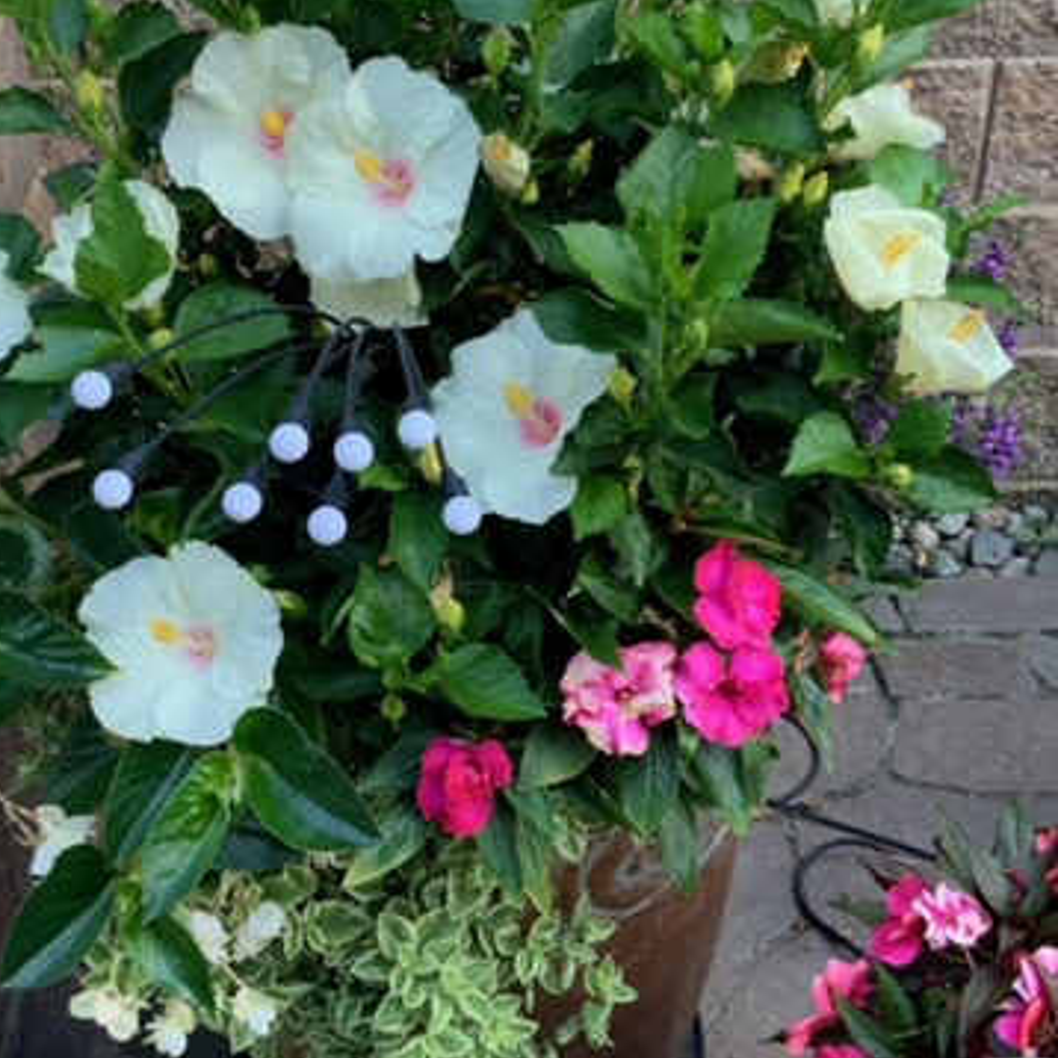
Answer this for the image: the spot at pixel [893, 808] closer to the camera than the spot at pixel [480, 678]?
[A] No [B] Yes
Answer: [A] No
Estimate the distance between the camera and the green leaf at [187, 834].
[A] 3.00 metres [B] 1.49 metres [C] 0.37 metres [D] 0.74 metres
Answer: [B] 1.49 metres
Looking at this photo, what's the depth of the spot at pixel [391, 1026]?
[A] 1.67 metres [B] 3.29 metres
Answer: [A] 1.67 metres
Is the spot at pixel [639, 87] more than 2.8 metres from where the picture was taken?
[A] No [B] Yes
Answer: [A] No
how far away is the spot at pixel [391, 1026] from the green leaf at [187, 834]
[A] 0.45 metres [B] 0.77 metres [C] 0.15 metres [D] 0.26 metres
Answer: [D] 0.26 metres
